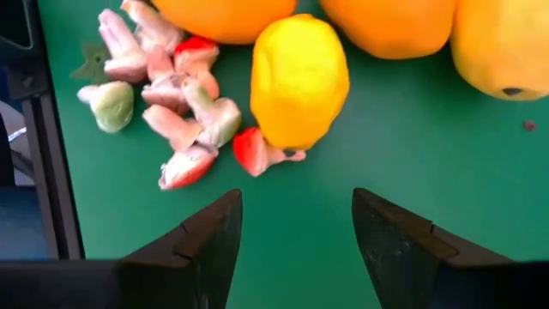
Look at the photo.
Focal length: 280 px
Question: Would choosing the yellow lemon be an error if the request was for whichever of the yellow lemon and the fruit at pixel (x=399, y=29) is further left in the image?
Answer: no

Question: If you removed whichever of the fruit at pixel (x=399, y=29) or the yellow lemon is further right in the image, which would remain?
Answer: the yellow lemon

